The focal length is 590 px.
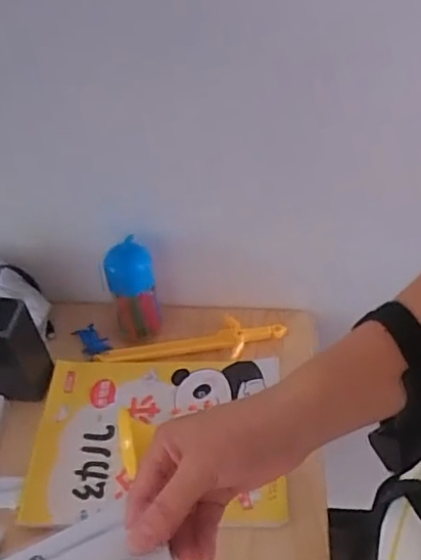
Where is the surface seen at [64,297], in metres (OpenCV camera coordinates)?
(-0.180, 0.022, 0.746)

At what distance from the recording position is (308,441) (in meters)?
0.366

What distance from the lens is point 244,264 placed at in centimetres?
69.7

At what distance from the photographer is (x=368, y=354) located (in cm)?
36.7

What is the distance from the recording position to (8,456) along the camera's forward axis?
632 millimetres

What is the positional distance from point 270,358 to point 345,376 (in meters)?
0.306

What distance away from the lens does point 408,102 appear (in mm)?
484

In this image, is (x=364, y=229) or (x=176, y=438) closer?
(x=176, y=438)

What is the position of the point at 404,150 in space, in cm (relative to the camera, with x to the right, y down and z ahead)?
(17.6, -11.7, 52.6)

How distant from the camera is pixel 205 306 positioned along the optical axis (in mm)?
739

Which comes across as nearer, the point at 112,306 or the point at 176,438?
the point at 176,438

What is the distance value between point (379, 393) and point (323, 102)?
239mm

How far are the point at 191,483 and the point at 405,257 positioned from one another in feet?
1.237

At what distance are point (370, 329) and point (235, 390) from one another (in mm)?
299

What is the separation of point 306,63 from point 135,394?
1.300 feet

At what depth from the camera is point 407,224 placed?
587mm

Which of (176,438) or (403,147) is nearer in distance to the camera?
(176,438)

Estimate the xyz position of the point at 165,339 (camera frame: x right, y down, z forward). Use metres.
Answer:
(-0.053, 0.071, 0.703)

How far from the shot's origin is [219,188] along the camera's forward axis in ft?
2.058

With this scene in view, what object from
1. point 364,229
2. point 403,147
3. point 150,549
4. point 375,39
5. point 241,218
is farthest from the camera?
point 241,218

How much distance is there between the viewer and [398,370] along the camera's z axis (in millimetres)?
377

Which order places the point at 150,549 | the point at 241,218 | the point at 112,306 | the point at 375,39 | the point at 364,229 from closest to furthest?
the point at 150,549 < the point at 375,39 < the point at 364,229 < the point at 241,218 < the point at 112,306

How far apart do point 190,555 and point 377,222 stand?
374mm
